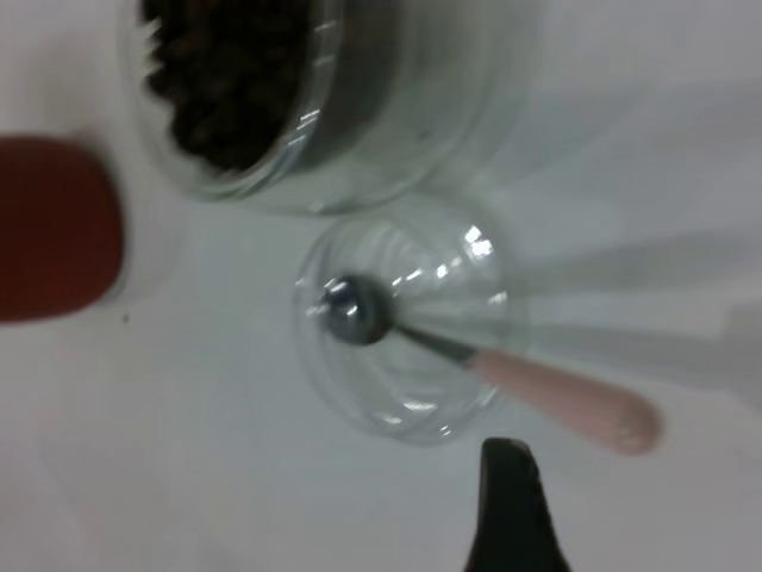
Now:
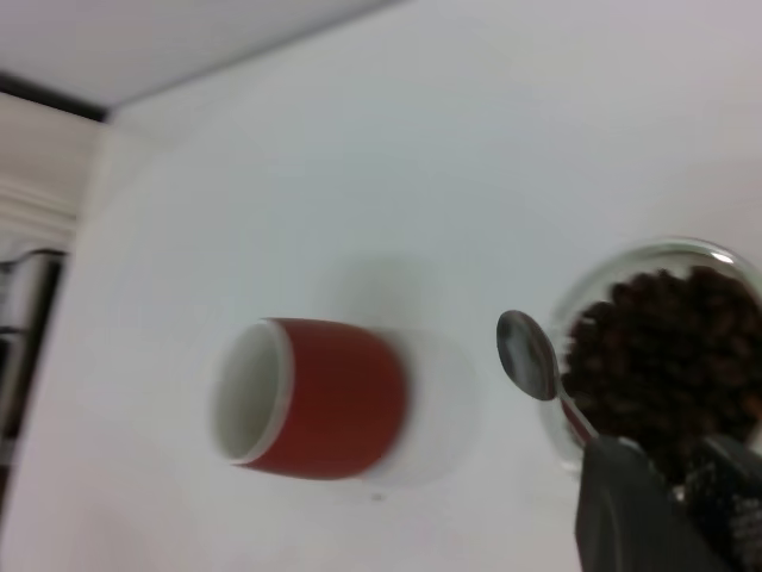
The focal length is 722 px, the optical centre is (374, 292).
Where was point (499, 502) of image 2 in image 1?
[224, 276]
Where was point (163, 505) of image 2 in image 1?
out of view
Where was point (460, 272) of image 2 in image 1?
[125, 34]
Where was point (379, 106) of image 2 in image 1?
out of view
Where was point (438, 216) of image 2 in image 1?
out of view
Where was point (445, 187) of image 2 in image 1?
out of view
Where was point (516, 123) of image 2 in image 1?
out of view
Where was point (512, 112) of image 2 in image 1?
out of view
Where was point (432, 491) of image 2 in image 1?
[166, 291]
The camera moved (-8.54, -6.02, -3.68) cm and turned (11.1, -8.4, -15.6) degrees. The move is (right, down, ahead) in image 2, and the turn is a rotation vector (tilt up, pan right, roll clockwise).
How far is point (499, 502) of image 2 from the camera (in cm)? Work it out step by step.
Match in image 1: (224, 276)
Lens distortion: small
With the camera's turn undone = (224, 276) rotated by (-11.1, 8.4, 15.6) degrees = (321, 389)
Shift in x = 321 − 499 = -178 px
Pixels from centre = 321 − 374 = -53 px
Depth = (focal length × move right − pixels from centre × move ahead) / shift = (722 × (-8.54) − (-53) × (-3.68)) / (-178) = (-6165.88 − 195.04) / (-178) = -6360.92 / (-178) = 35.7 cm
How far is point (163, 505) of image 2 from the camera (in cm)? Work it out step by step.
Match in image 1: out of view, so can't triangulate
Estimated depth ≈ 60.7 cm
